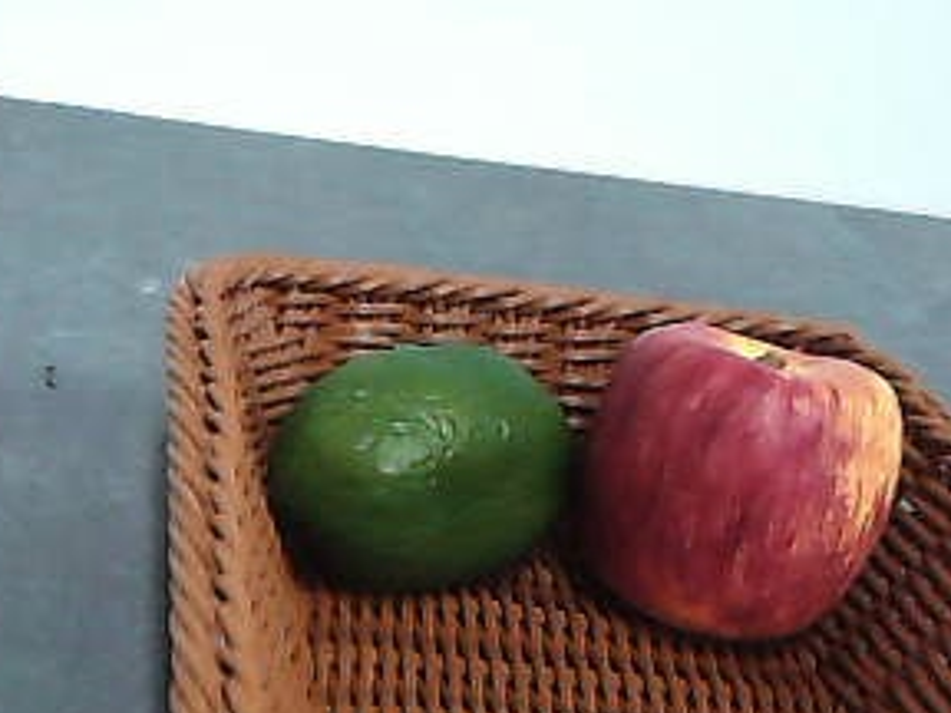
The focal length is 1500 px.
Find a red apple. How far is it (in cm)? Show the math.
Position in the image: (738, 490)
Edges: (589, 449), (884, 524)
Span in the image = sqrt((884 - 589)**2 + (524 - 449)**2) = 304 px
Actual span ~ 6.7 cm
Distance from the camera = focal length * actual span / span in the image = 1500 * 6.7 / 304 = 33.1 cm
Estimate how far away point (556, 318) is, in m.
0.407
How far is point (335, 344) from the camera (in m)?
0.402
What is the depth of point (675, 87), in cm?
71.8
